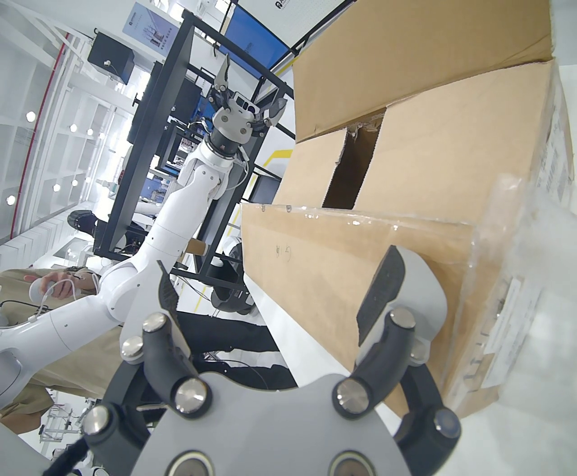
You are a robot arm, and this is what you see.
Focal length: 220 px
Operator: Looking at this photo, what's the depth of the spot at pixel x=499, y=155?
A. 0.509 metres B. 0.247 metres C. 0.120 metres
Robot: C
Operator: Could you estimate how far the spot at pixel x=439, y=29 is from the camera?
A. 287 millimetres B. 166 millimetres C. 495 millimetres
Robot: B
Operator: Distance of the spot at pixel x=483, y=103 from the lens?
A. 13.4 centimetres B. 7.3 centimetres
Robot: A
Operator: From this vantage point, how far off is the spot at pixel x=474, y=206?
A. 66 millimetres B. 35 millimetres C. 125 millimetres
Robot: C
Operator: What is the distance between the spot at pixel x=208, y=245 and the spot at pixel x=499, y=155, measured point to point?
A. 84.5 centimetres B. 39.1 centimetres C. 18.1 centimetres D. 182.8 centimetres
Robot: A
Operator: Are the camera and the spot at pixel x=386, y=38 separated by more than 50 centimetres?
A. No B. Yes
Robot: A
